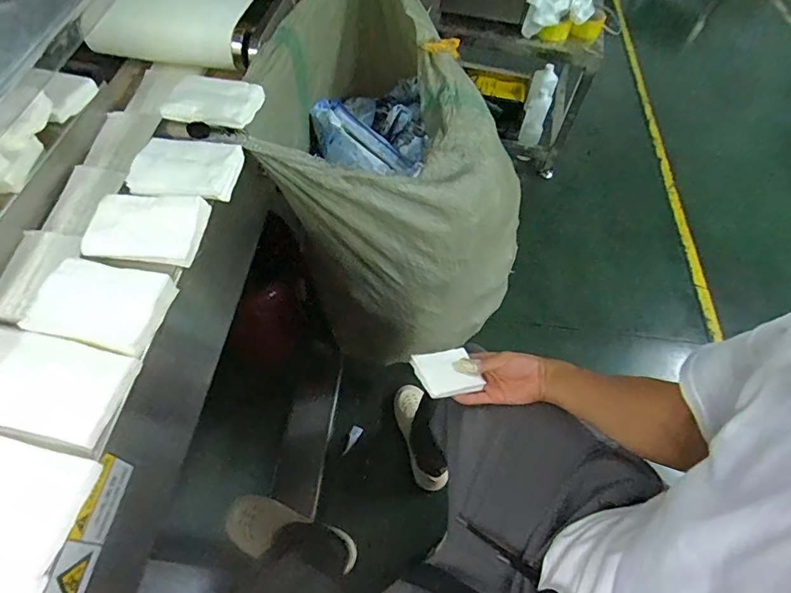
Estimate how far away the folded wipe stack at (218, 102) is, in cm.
54.7
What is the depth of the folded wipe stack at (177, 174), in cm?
49.1
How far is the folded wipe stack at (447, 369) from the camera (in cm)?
71.4
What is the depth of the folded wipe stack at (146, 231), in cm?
44.4
